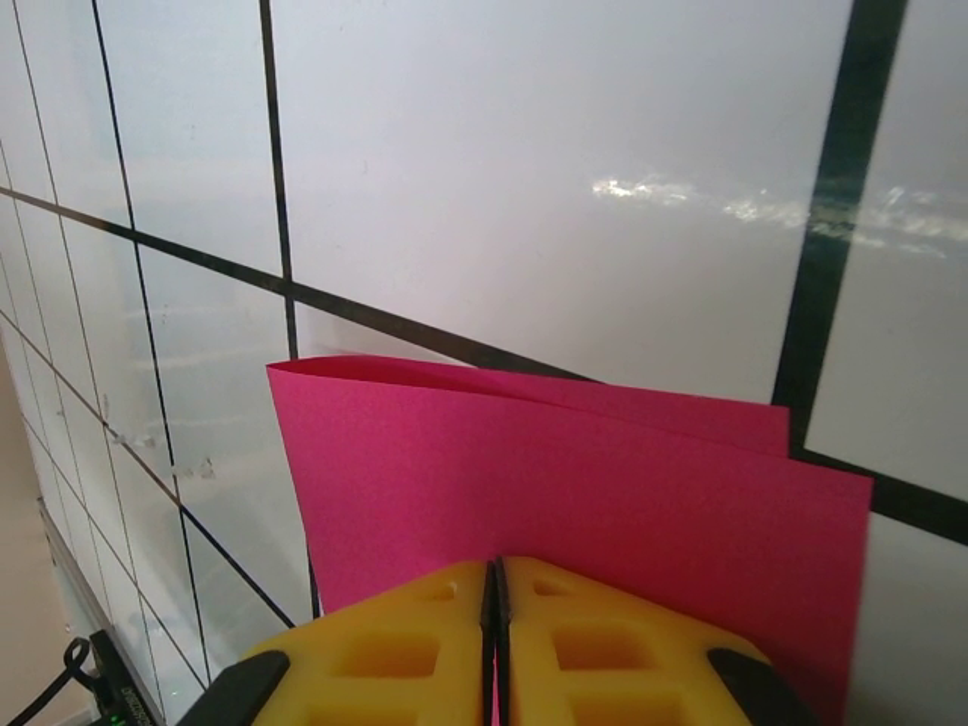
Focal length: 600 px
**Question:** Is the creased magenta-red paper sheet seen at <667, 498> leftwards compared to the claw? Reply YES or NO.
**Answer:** NO.

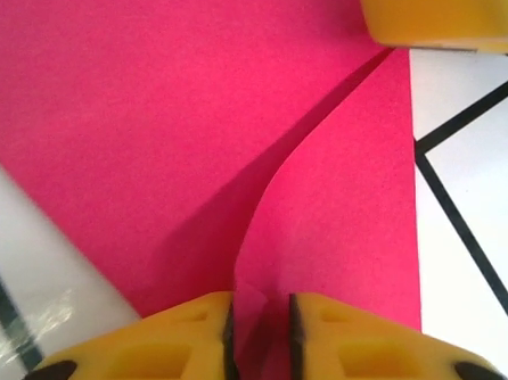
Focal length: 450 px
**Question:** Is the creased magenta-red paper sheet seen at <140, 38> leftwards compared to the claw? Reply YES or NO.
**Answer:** YES.

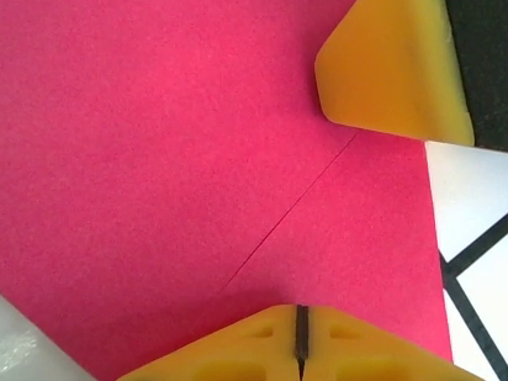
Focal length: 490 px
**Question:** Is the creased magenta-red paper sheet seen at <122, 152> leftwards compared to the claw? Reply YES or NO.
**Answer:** YES.

